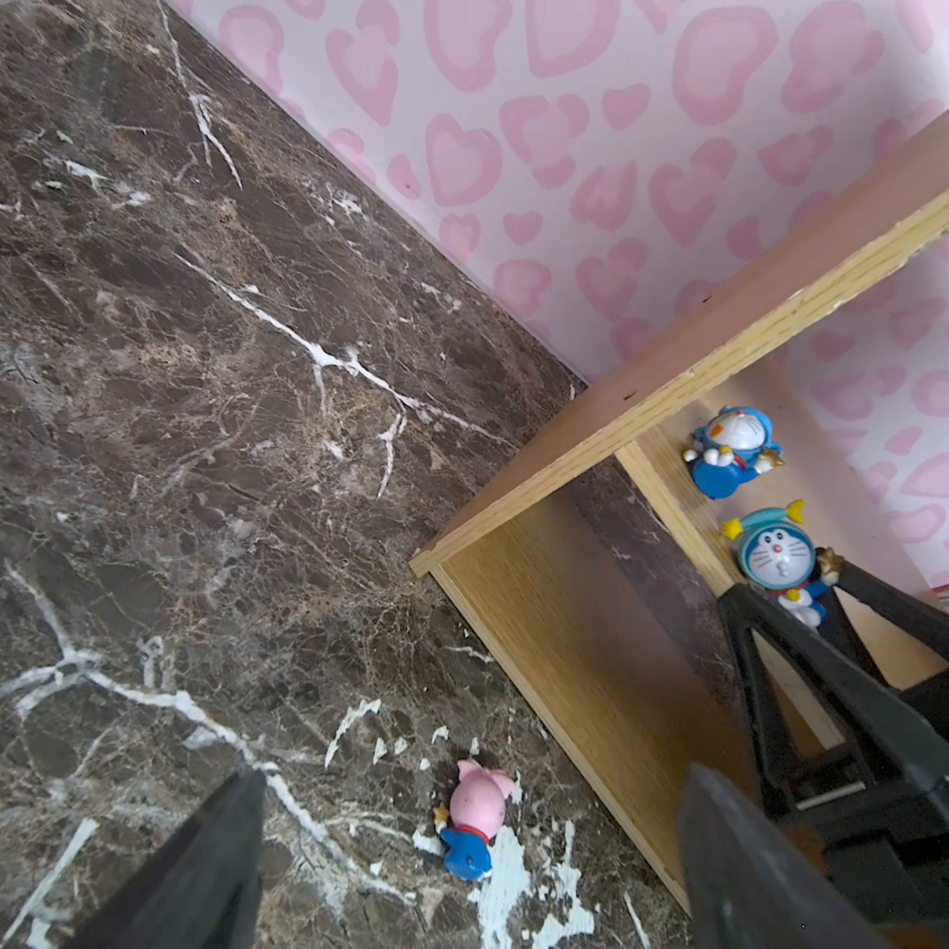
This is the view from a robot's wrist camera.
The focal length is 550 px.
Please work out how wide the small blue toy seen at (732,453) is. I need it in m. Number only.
0.031
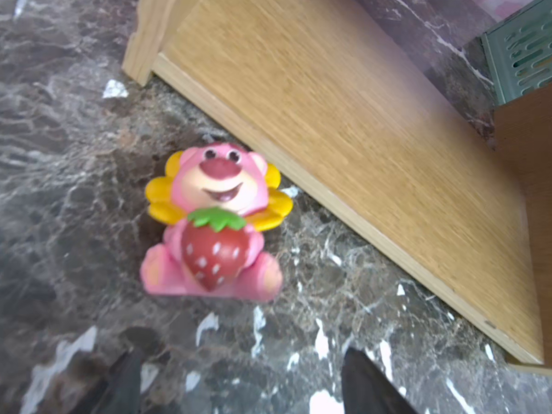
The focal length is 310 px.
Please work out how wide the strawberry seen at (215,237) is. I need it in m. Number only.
0.022
